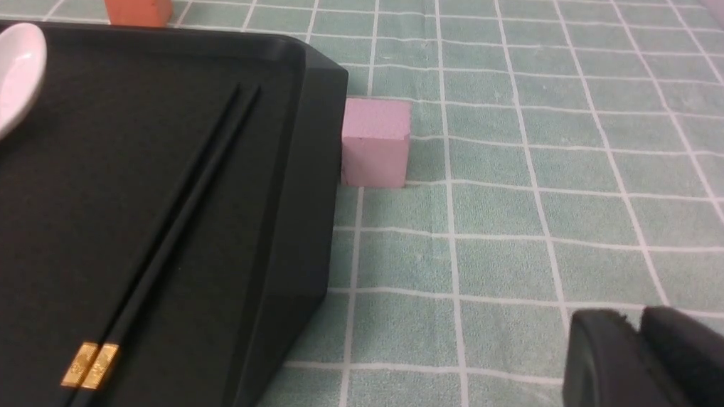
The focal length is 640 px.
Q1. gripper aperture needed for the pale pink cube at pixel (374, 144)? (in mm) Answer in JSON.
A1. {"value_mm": 35}

